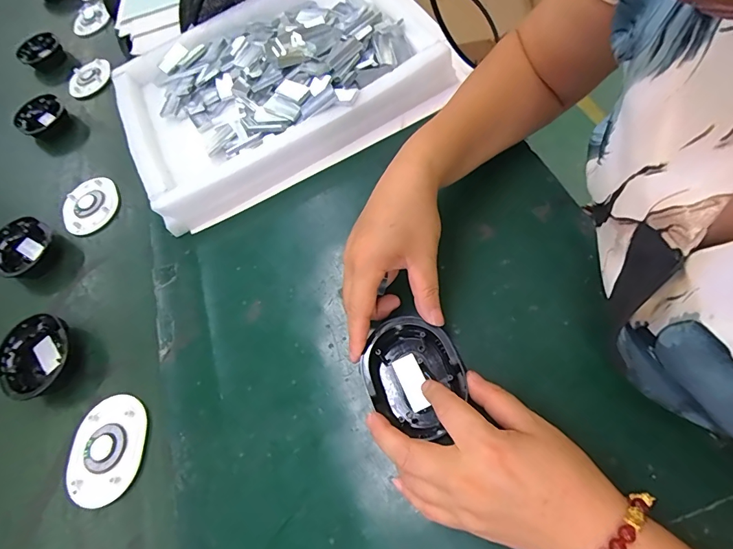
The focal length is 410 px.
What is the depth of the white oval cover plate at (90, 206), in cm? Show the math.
Edge pixels: (91, 178), (91, 234)
Physical size ≈ 7.0 cm
Size in pixels = 234 − 178 = 56 px
Distance = focal length × physical size / size in pixels = 410 × 7.0 / 56 = 51.2 cm
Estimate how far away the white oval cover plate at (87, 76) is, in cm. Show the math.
Edge pixels: (68, 90), (111, 69)
Physical size ≈ 7.6 cm
Size in pixels = √((111 − 68)² + (90 − 69)²) = 48 px
Distance = focal length × physical size / size in pixels = 410 × 7.6 / 48 = 64.9 cm
